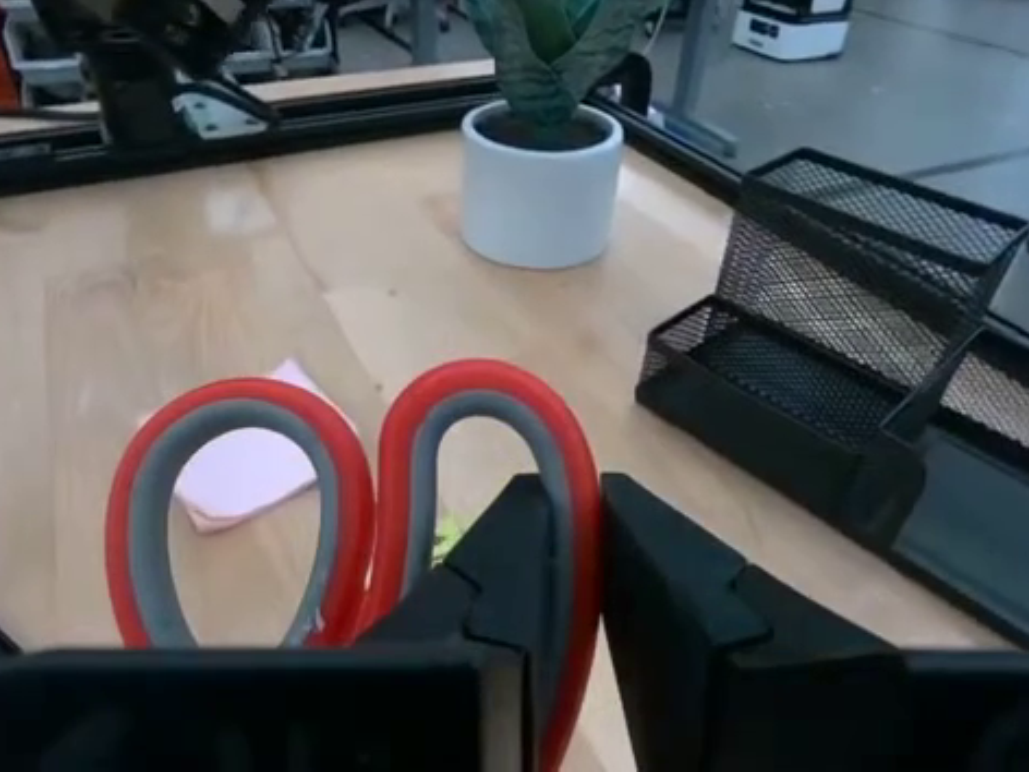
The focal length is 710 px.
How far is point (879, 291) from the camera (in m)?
0.290
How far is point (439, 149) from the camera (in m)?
0.573
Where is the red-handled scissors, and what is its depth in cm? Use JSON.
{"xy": [376, 533], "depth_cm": 9.9}
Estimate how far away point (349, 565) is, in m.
0.098
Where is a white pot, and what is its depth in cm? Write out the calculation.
Location: (535, 193)
Edges: (463, 180), (615, 192)
Apparent size = √((615 - 463)² + (192 - 180)²) = 152 px
True size ≈ 9.1 cm
Depth = focal length × true size / apparent size = 710 × 9.1 / 152 = 42.5 cm
